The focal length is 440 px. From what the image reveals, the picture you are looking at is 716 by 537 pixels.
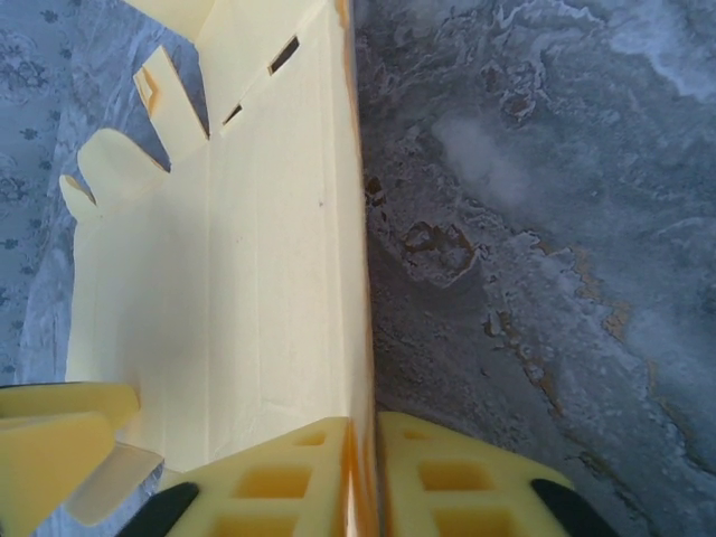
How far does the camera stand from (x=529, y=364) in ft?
0.312

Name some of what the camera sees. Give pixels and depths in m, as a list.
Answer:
- card panel (257, 279): 0.159 m

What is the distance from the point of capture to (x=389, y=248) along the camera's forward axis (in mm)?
124

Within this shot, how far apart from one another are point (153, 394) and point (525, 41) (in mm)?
212

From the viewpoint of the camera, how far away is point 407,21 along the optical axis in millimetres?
127

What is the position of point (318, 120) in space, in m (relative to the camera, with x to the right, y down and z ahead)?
(-0.013, -0.048, 0.141)

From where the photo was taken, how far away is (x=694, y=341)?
76mm

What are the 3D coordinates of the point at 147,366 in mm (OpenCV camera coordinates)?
(-108, 49, 220)

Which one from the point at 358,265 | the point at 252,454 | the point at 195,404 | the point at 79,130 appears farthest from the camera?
the point at 79,130

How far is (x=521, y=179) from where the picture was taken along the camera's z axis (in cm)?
10.0

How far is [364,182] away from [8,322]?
20.43 inches

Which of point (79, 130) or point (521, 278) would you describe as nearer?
point (521, 278)

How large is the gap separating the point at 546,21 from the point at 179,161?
0.173 metres

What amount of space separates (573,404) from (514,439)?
0.016m

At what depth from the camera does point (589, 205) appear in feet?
0.295

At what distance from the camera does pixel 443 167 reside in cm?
11.5

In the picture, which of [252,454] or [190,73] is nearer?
[252,454]

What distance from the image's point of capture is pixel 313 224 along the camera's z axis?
5.47 inches
